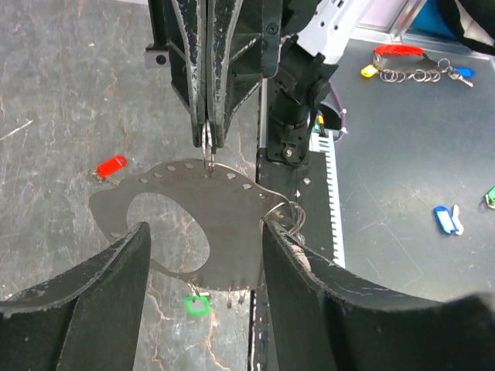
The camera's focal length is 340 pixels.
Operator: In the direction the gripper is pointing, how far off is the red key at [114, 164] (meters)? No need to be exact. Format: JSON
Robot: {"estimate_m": 0.27}
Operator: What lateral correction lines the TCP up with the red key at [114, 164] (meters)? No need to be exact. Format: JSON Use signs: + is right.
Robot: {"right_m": -0.14}
